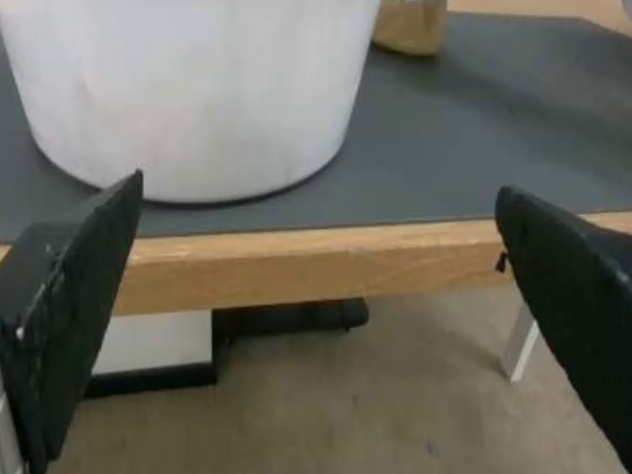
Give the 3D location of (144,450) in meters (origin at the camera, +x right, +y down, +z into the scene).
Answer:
(-0.395, 0.368, 1.044)

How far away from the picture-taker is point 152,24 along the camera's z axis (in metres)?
0.18

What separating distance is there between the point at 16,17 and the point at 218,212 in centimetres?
11.9

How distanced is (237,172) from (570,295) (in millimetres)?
166

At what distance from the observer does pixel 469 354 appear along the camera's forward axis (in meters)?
1.36

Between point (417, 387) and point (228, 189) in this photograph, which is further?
point (417, 387)

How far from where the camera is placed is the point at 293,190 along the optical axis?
0.26 metres

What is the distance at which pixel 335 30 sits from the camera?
223 millimetres

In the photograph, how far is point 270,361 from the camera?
1.26 metres

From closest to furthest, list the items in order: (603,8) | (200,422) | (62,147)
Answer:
1. (62,147)
2. (603,8)
3. (200,422)

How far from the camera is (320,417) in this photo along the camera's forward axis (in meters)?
1.15

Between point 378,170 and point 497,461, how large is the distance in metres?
1.04

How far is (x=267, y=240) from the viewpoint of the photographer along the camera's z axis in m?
0.23

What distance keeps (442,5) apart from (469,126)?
13.3cm

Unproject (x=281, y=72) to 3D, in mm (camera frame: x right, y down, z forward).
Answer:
(-16, -59, 215)

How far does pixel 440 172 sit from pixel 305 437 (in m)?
0.92

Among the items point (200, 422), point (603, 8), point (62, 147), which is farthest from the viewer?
point (200, 422)

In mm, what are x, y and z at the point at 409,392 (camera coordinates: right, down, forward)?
(243, 304, 1241)

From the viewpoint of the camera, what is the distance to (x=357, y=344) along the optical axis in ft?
4.38

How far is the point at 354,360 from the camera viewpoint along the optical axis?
4.243 feet

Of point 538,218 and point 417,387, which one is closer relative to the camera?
point 538,218

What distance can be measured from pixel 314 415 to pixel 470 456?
379mm
